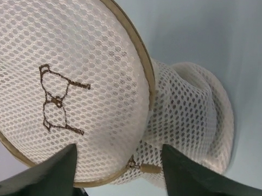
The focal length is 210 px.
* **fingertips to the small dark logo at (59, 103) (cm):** 6
